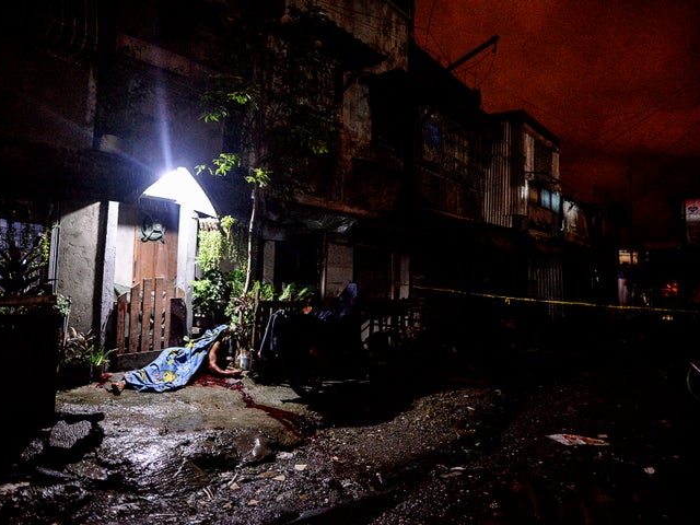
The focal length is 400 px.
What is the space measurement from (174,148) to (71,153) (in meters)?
2.02

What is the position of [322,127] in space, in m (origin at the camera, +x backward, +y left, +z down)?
(-9.51, 0.65, -3.17)

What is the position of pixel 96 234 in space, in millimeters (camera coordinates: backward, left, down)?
(-8492, 5227, -576)

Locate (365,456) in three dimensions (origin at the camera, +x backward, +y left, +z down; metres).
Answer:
(-5.47, -0.22, 2.63)

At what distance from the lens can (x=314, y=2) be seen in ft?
42.0

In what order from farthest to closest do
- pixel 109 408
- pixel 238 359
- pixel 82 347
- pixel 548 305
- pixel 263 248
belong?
1. pixel 548 305
2. pixel 263 248
3. pixel 238 359
4. pixel 82 347
5. pixel 109 408

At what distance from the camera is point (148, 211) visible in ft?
34.3

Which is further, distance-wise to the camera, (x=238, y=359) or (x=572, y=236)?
(x=572, y=236)

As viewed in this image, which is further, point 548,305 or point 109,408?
point 548,305

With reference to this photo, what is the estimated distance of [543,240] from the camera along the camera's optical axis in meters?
23.2

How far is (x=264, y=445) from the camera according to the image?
17.7ft

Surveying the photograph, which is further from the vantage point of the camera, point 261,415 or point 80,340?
point 80,340

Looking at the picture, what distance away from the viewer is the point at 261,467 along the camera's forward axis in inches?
199

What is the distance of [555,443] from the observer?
5.96m

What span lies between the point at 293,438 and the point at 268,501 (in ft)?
5.00

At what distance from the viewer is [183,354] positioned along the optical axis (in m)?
8.76

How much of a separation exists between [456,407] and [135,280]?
8234 mm

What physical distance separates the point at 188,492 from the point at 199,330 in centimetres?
632

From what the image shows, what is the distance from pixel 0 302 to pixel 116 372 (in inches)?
180

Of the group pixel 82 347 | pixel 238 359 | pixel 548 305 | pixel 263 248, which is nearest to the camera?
pixel 82 347

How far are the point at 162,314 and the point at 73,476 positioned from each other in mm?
5495

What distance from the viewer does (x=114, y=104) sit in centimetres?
862

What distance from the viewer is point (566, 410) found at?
7692mm
